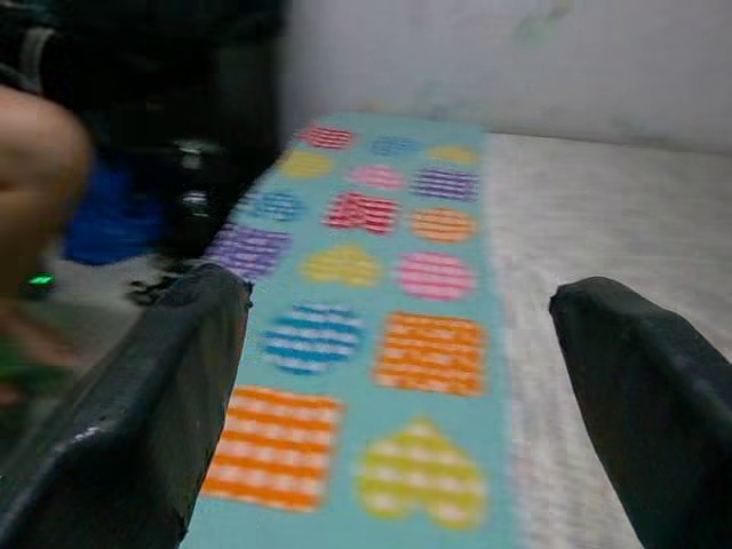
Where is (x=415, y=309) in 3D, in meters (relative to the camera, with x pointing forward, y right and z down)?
(0.694, 0.072, 0.055)

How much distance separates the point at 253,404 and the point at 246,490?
104 millimetres

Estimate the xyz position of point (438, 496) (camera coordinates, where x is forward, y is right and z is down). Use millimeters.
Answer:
(462, 70, 221)

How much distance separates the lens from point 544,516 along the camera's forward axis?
45.1 cm

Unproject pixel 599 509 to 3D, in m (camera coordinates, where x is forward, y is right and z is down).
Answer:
(0.458, 0.226, 0.230)

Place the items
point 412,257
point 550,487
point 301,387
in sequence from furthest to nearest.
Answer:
point 412,257 > point 301,387 > point 550,487

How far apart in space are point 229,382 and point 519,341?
60.8 cm

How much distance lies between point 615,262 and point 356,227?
0.461m

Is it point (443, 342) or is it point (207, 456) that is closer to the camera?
point (207, 456)

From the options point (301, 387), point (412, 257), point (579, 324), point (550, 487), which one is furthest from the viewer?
point (412, 257)

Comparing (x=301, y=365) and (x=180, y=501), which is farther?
(x=301, y=365)

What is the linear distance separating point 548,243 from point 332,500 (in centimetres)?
61.1

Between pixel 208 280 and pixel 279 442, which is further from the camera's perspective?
pixel 279 442

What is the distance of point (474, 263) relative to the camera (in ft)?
2.605

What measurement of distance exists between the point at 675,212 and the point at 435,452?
2.638ft

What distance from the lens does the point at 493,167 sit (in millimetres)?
1125

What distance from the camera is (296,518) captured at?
0.439m

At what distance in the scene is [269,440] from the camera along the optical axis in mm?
507

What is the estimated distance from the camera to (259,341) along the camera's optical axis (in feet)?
2.061

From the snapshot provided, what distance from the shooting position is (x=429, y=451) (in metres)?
0.503

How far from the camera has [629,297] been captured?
8.3 centimetres

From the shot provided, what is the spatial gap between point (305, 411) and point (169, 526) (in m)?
0.490

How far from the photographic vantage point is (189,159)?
1170 mm
